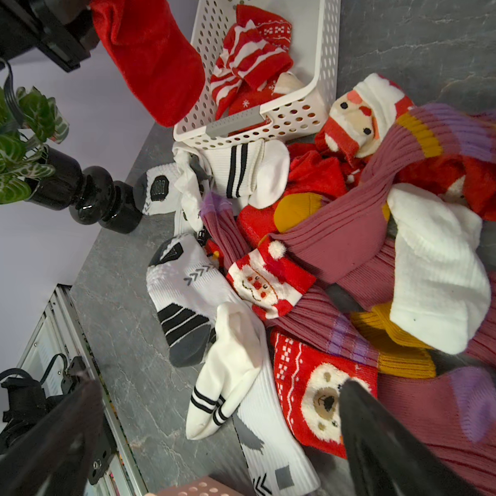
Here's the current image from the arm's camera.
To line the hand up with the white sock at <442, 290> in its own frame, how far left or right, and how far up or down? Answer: It's 16.8 centimetres right and 3.6 centimetres down.
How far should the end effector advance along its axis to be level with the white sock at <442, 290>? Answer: The white sock at <442, 290> is 11.0 centimetres ahead.
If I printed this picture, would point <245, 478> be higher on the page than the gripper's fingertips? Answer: No.
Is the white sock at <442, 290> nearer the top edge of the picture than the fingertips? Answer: Yes.
